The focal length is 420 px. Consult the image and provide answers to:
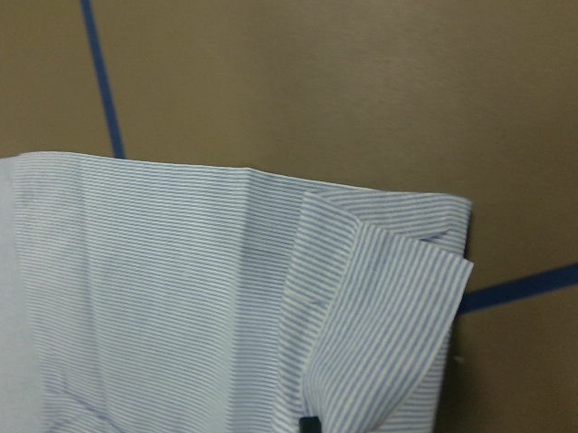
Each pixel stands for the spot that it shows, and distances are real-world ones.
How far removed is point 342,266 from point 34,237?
9.83 inches

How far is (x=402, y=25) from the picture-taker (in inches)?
9.68

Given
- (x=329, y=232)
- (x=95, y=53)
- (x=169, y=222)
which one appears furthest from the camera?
(x=95, y=53)

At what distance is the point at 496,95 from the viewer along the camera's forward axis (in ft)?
0.74

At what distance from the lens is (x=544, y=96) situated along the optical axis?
218 mm

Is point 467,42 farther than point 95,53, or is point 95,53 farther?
point 95,53

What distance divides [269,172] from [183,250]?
7.8cm

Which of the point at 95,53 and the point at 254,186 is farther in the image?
the point at 95,53

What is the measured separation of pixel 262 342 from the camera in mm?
257

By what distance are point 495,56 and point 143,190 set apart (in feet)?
0.77

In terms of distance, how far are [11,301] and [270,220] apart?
0.715 feet

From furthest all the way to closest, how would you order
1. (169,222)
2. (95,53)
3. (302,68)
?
(95,53) → (169,222) → (302,68)

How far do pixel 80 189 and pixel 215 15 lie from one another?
0.16 meters

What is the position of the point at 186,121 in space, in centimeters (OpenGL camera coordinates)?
(-7.0, 6.5, -29.0)

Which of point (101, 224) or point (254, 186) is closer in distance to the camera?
point (254, 186)

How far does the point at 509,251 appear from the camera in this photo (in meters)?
0.22

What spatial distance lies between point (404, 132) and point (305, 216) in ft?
0.25

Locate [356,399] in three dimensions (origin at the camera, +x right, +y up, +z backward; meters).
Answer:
(0.027, -0.073, -0.168)

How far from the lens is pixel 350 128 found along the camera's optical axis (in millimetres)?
251

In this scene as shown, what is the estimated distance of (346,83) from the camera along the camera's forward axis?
254 millimetres

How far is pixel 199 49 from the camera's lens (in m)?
0.29

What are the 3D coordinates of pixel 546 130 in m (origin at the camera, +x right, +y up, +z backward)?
(0.133, 0.044, -0.217)

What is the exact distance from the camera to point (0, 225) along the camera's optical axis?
0.33 meters
